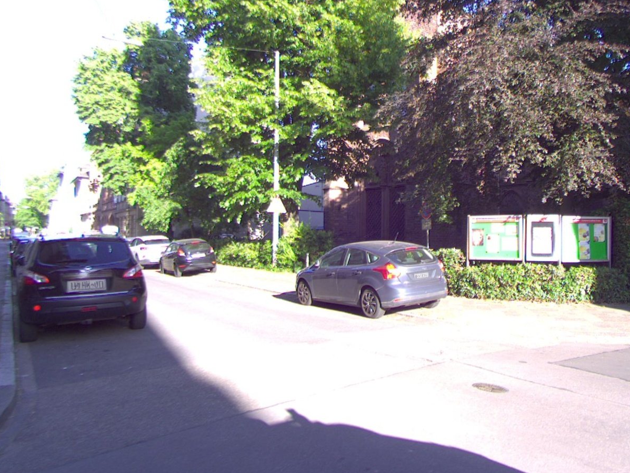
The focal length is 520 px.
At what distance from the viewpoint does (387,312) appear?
428 inches

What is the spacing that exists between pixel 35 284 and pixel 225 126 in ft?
51.7

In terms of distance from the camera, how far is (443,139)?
1581cm

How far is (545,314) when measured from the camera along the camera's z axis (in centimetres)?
993

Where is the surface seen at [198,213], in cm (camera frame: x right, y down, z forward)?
(-766, -149, 3584)

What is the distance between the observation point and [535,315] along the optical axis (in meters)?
9.86

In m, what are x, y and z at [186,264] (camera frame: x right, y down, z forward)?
(-5.11, 1.08, 21.72)

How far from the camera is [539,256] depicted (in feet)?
39.1

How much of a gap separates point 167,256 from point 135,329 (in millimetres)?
14882

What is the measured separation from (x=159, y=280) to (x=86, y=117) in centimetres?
2601

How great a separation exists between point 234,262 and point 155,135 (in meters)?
14.2

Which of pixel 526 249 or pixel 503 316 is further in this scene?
pixel 526 249

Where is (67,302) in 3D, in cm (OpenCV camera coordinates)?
(-358, 92, 803)

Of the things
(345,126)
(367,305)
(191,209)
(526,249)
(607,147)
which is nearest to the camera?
(367,305)

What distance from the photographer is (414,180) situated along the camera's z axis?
19175 millimetres

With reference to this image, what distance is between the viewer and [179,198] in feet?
106

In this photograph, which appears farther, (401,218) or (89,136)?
(89,136)

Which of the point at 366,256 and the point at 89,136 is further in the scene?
the point at 89,136

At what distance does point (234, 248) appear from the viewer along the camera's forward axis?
26.8 meters

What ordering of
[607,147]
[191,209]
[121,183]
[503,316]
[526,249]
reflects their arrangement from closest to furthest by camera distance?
[503,316] → [526,249] → [607,147] → [191,209] → [121,183]

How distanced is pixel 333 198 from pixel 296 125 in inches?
715

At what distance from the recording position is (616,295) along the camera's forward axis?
37.6 feet

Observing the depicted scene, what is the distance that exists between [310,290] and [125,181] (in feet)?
112
